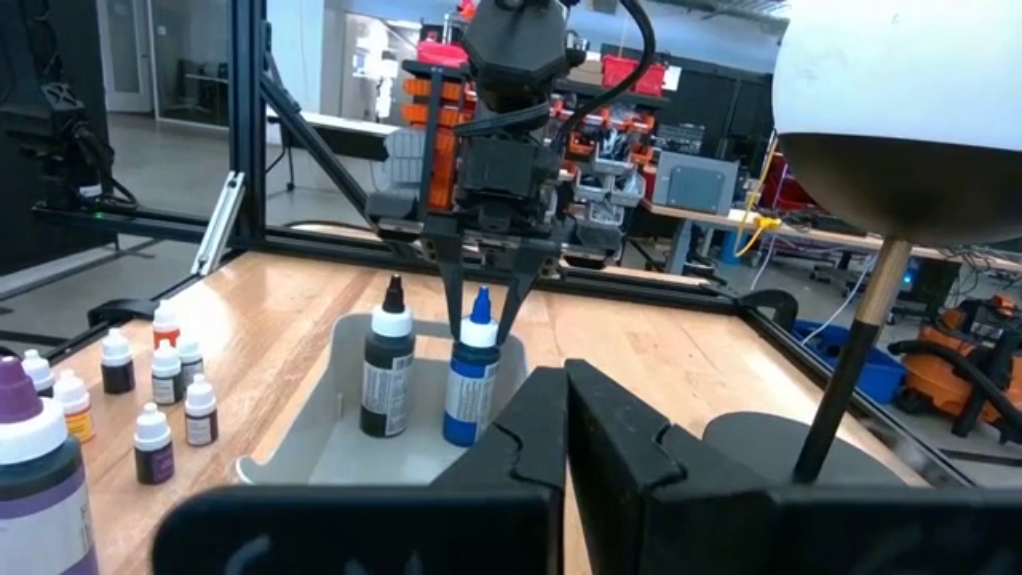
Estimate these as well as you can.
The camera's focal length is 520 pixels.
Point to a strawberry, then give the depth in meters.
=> I can't spot any strawberry.
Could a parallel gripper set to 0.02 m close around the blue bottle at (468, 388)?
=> No.
